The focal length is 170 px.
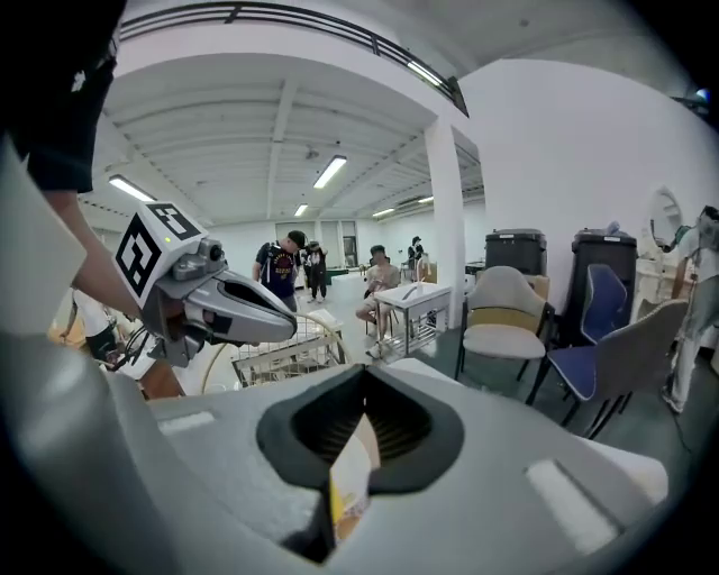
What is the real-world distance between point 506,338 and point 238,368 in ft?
4.908

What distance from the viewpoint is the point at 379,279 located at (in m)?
2.474

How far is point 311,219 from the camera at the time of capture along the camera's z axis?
15.874ft

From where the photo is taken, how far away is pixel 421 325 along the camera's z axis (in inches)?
80.74

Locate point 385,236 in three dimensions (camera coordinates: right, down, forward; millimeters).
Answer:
(670, -1536, 5599)

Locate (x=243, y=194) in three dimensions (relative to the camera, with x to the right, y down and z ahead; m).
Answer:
(-2.746, -1.938, 3.034)

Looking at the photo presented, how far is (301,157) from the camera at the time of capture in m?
2.308

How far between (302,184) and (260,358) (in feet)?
12.105

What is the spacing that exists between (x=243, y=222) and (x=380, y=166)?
4183 mm

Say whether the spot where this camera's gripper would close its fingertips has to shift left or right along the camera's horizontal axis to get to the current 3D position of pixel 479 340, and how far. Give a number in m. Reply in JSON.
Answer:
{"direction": "right", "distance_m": 0.618}

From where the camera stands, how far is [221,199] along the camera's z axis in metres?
2.901

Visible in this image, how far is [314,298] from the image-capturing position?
14.680ft

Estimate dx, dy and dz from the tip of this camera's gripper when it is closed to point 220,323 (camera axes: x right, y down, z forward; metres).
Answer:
(-0.113, -0.018, 0.006)

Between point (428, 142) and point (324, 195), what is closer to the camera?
point (428, 142)

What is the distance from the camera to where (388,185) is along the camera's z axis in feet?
13.197

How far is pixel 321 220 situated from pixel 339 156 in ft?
9.761

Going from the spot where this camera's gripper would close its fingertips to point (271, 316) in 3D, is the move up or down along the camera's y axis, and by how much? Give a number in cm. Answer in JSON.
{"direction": "up", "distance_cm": 2.1}

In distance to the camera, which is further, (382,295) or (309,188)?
(309,188)

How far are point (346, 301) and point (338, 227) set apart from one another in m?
2.311

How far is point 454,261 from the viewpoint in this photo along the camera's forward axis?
5.362ft

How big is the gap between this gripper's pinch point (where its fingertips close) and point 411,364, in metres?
0.356

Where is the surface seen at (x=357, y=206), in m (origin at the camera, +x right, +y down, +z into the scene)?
(-0.259, -2.330, 4.941)

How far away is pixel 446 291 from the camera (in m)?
1.650

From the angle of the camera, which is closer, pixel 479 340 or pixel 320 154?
pixel 479 340

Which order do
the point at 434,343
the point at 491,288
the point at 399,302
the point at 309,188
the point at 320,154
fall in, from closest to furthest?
the point at 491,288, the point at 399,302, the point at 434,343, the point at 320,154, the point at 309,188

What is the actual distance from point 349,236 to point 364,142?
3.089 meters

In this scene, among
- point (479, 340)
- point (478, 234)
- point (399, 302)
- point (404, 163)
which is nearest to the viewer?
point (479, 340)
